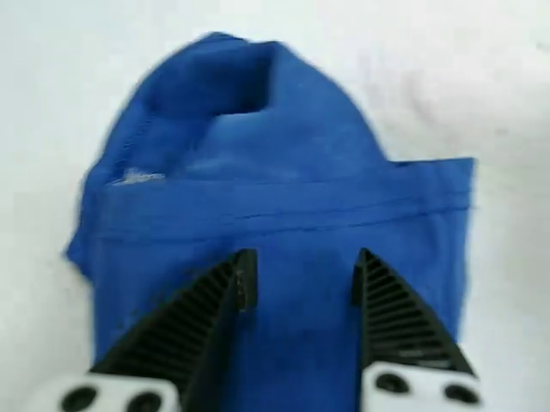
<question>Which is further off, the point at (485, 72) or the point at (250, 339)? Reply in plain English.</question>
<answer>My answer is the point at (485, 72).</answer>
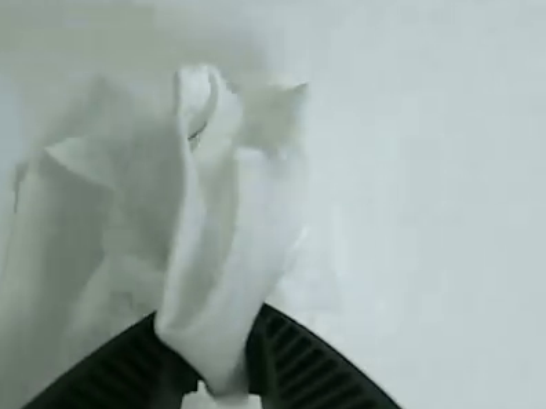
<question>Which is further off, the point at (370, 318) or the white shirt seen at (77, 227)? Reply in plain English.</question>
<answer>My answer is the point at (370, 318).</answer>
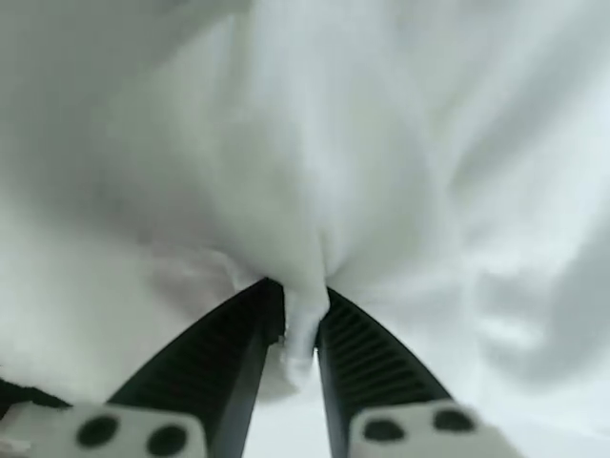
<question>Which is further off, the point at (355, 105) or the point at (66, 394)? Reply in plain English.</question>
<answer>My answer is the point at (66, 394).</answer>
